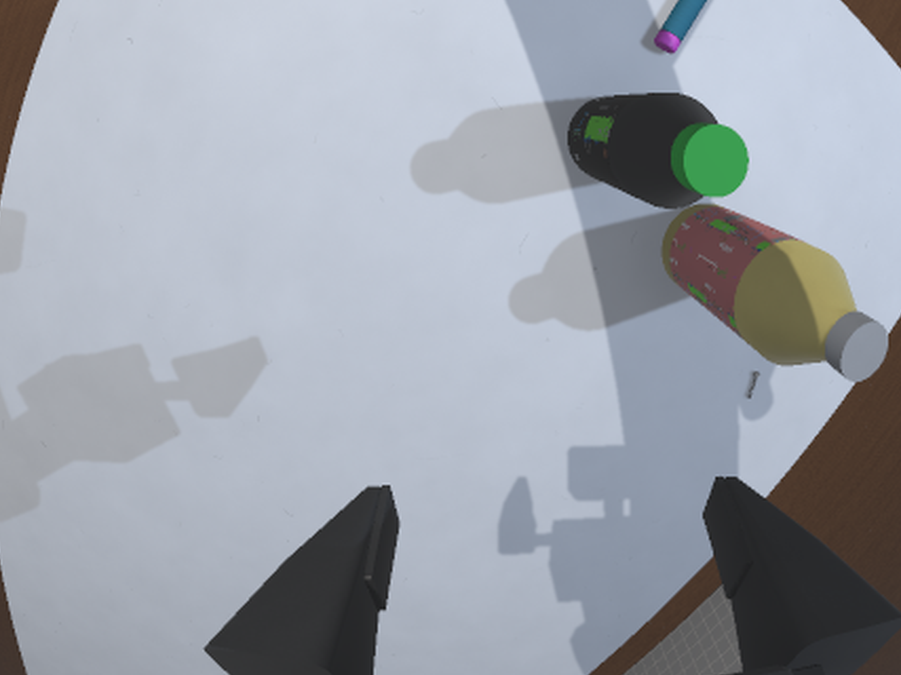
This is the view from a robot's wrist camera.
(1) For alignment with the bottle at (773,292), would you move the gripper left or right?
Solution: right
(2) how far do I still have to push forward to be even with pixel (771,218)
[m]
Solution: ~0.263 metres
(3) How far apart are the jaw tips and the marker in m?
Solution: ~0.308 metres
